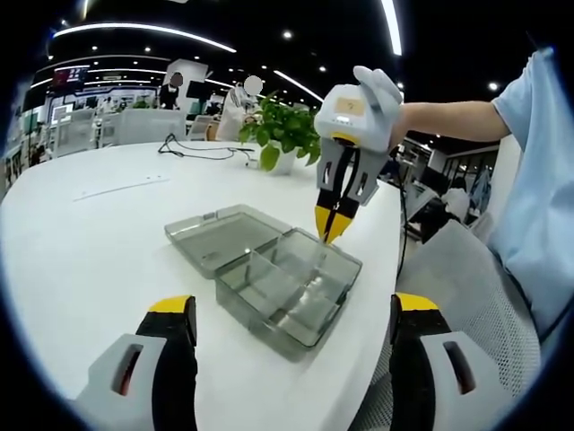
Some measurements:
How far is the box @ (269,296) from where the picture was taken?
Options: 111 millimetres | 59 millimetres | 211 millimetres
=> 211 millimetres
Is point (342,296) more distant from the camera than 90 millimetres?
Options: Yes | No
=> Yes
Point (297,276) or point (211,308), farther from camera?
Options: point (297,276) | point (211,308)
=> point (297,276)
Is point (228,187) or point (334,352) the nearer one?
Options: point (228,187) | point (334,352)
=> point (334,352)
